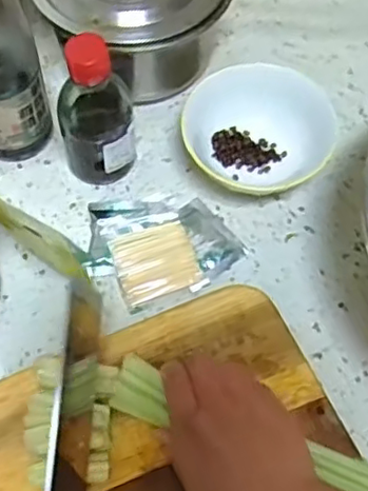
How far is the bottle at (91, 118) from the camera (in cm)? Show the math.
Opposite edges: (88, 32), (100, 184)
Real span ≈ 12.2 cm
Span in the image = √((100 - 88)² + (184 - 32)²) = 152 px
Focal length ≈ 650 px
Distance = focal length × real span / span in the image = 650 × 12.2 / 152 = 52.2 cm
